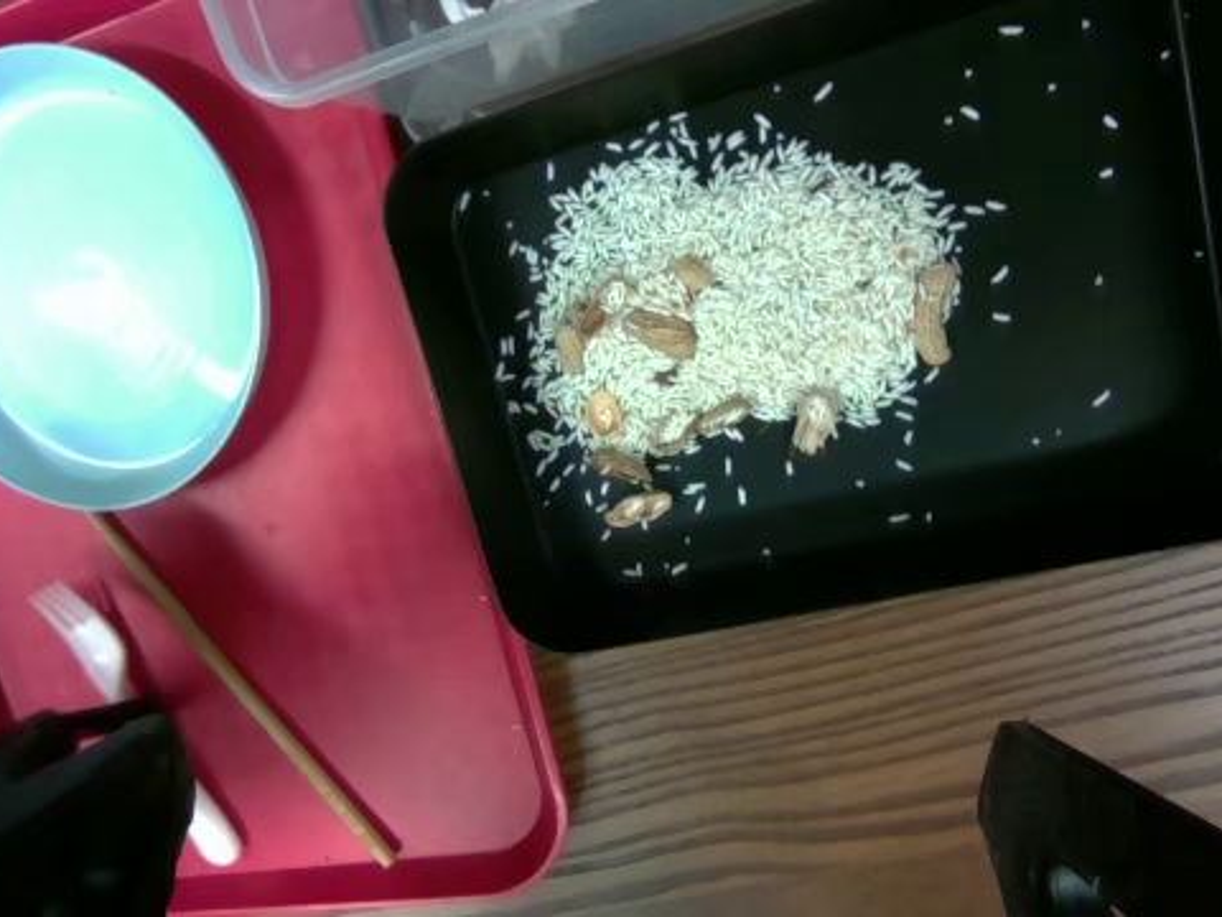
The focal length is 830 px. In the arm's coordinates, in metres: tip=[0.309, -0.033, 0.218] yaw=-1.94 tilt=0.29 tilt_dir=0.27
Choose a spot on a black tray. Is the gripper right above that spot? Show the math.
Black tray: at (1207, 457)
Spot straight below the gripper: (693, 433)
Error right in the image: about 0.175 m
Error up in the image: about -0.002 m
Image right, in the arm's axes = (cos(yaw), sin(yaw)) = (cos(-1.94), sin(-1.94)) = (-0.361, -0.933)
Image up, in the arm's axes = (-sin(yaw), cos(yaw)) = (0.933, -0.361)
Move = error right * image right + error up * image up = 0.175 * (-0.361, -0.933) + (-0.002) * (0.933, -0.361) = (-0.065, -0.163) m
New position = tip + move = (0.309, -0.033) + (-0.065, -0.163) = (0.244, -0.196) m
Length of the move = sqrt((-0.065)^2 + (-0.163)^2) = 0.175 m
Lined up (within 0.02 m)? 0.175 >= 0.02, so no
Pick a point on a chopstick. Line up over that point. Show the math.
Chopstick: at (103, 520)
Spot straight below the gripper: (693, 433)
Error right in the image: about -0.265 m
Error up in the image: about -0.051 m
Image right, in the arm's axes = (cos(yaw), sin(yaw)) = (cos(-1.94), sin(-1.94)) = (-0.361, -0.933)
Image up, in the arm's axes = (-sin(yaw), cos(yaw)) = (0.933, -0.361)
Move = error right * image right + error up * image up = -0.265 * (-0.361, -0.933) + (-0.051) * (0.933, -0.361) = (0.048, 0.266) m
New position = tip + move = (0.309, -0.033) + (0.048, 0.266) = (0.357, 0.233) m
Length of the move = sqrt(0.048^2 + 0.266^2) = 0.270 m
Lined up already (within 0.02 m)? 0.270 >= 0.02, so no
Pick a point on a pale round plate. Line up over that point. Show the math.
Pale round plate: at (70, 271)
Spot straight below the gripper: (693, 433)
Error right in the image: about -0.265 m
Error up in the image: about 0.059 m
Image right, in the arm's axes = (cos(yaw), sin(yaw)) = (cos(-1.94), sin(-1.94)) = (-0.361, -0.933)
Image up, in the arm's axes = (-sin(yaw), cos(yaw)) = (0.933, -0.361)
Move = error right * image right + error up * image up = -0.265 * (-0.361, -0.933) + 0.059 * (0.933, -0.361) = (0.151, 0.226) m
New position = tip + move = (0.309, -0.033) + (0.151, 0.226) = (0.460, 0.193) m
Length of the move = sqrt(0.151^2 + 0.226^2) = 0.272 m
Lined up already (within 0.02 m)? 0.272 >= 0.02, so no
